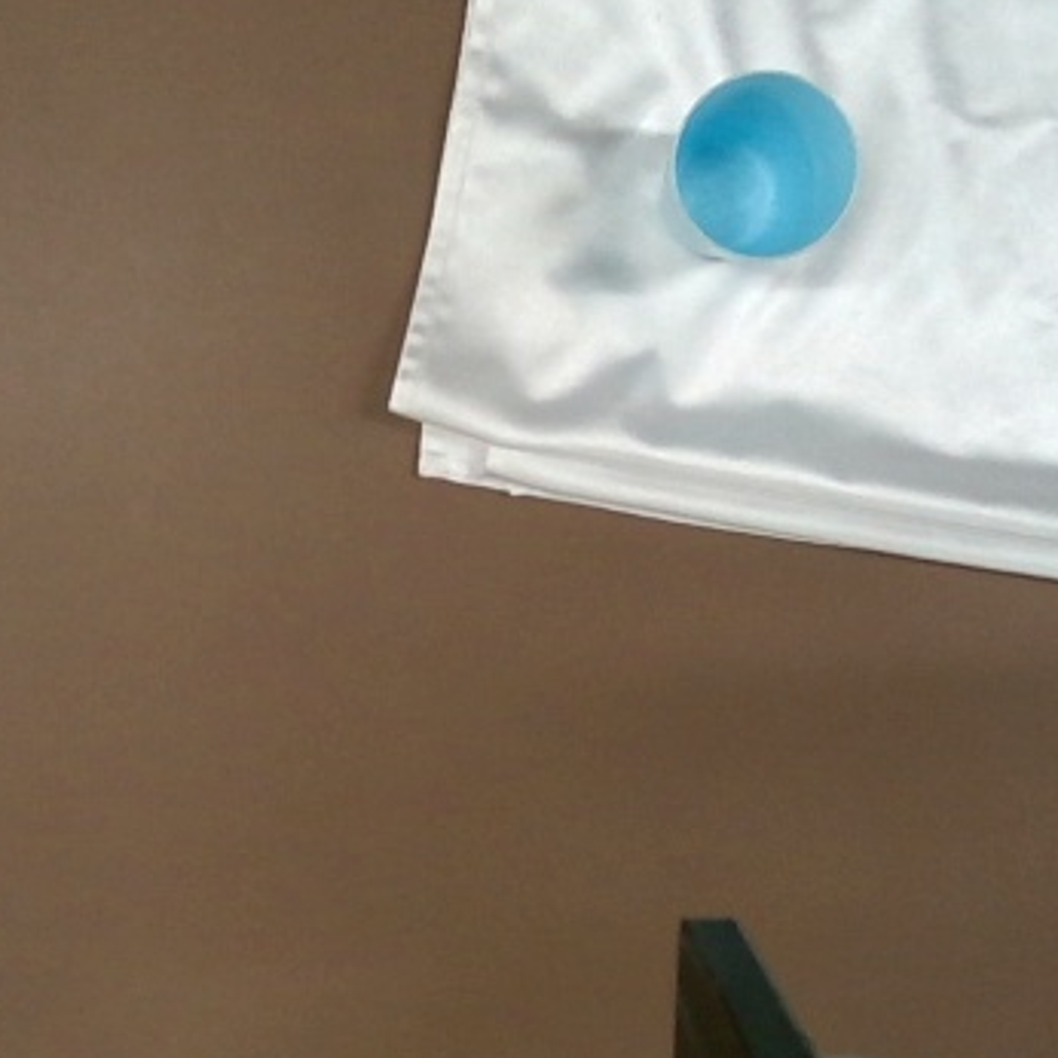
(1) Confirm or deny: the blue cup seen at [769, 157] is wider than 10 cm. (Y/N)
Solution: N
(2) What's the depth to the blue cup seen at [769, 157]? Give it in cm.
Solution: 52.5 cm
